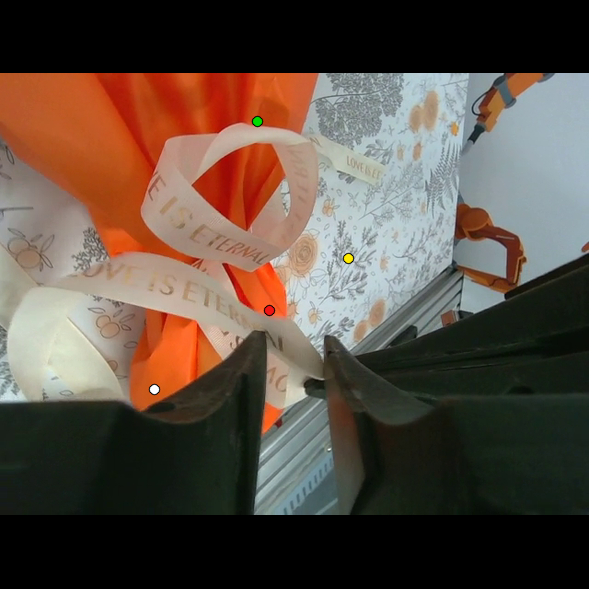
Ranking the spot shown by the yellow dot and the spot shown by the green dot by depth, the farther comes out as the spot shown by the yellow dot.
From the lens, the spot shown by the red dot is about 22.5 centimeters away.
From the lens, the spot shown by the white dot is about 20.5 centimeters away.
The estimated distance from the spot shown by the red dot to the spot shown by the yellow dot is 19.1 centimeters.
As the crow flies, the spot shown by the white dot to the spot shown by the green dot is 15.6 centimeters.
